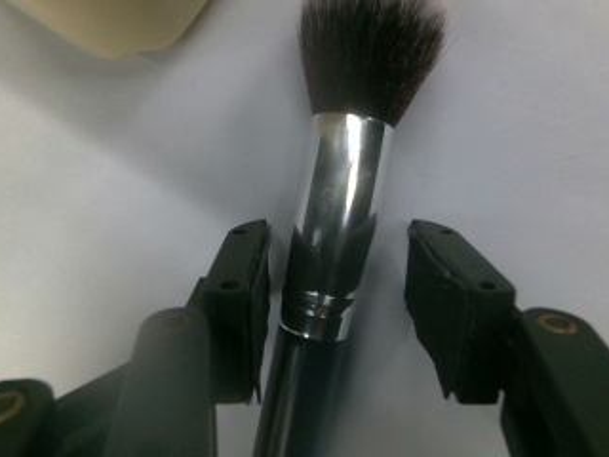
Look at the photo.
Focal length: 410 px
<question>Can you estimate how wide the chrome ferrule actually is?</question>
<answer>18 millimeters</answer>
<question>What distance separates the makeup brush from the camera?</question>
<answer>86 millimeters</answer>
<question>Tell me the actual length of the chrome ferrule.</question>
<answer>51 millimeters</answer>
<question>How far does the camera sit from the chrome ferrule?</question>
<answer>94 millimeters</answer>
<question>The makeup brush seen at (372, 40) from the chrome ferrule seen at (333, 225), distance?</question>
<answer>40 millimeters</answer>
